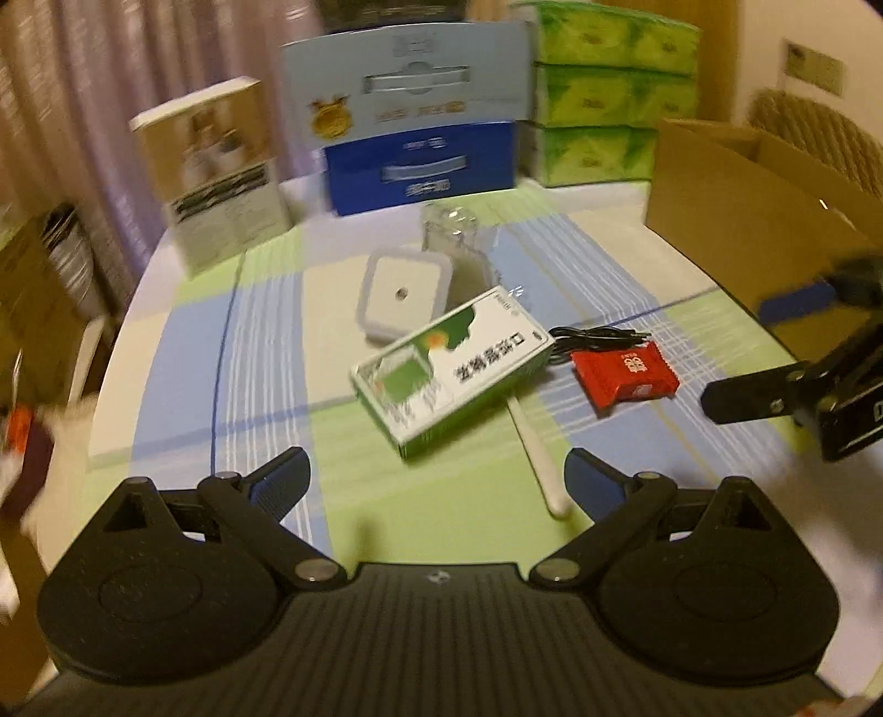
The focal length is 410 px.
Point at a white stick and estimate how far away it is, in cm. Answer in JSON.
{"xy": [538, 453], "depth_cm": 22.5}
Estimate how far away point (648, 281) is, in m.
0.337
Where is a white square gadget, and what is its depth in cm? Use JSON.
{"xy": [403, 290], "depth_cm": 27.8}
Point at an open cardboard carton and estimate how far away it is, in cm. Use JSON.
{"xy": [740, 204], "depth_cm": 26.8}
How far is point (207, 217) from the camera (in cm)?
36.2
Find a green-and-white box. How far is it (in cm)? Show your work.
Position in the image: (453, 373)
Edge pixels: (429, 325), (481, 406)
Span in the image = √((481 - 429)² + (406 - 325)²) = 96 px
Actual span ≈ 5.7 cm
Distance from the camera = focal length · actual span / span in the image = 410 · 5.7 / 96 = 24.3 cm
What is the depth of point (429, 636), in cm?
4.6
